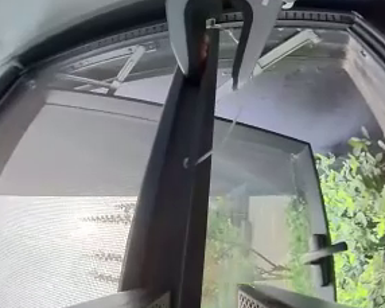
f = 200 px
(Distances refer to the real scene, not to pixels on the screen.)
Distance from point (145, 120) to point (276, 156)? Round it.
about 38 centimeters
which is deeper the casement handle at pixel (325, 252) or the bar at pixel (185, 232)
the casement handle
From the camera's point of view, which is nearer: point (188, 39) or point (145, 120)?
point (188, 39)
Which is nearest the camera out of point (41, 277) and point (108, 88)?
point (41, 277)
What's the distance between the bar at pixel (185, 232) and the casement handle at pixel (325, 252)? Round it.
about 34 centimeters
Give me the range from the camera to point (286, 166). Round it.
about 55 centimeters
